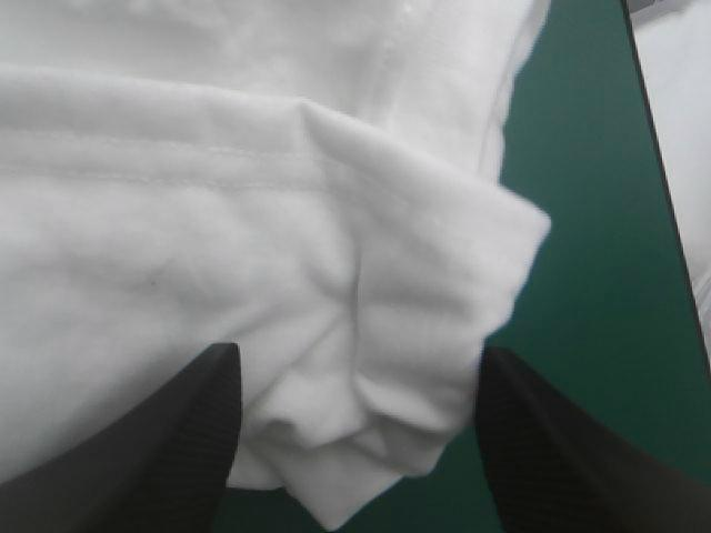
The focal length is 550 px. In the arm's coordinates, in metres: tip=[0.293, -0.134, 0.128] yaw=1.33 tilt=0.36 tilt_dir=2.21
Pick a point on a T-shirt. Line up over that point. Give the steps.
T-shirt: pixel (278, 222)
Where the gripper would land: (351, 372)
Gap right in the image ≈ -0.017 m
Gap up in the image ≈ 0.035 m
Image right, in the arm's axes = (cos(yaw), sin(yaw)) = (cos(1.33), sin(1.33)) = (0.238, 0.971)
Image up, in the arm's axes = (-sin(yaw), cos(yaw)) = (-0.971, 0.238)
Move = gap right × image right + gap up × image up = -0.017 × (0.238, 0.971) + 0.035 × (-0.971, 0.238) = (-0.038, -0.008) m
New position = tip + move = (0.293, -0.134) + (-0.038, -0.008) = (0.255, -0.142) m
Distance to move = √((-0.038)² + (-0.008)²) = 0.039 m
Lined up before the move (within 0.02 m)? 0.039 ≥ 0.02, so no
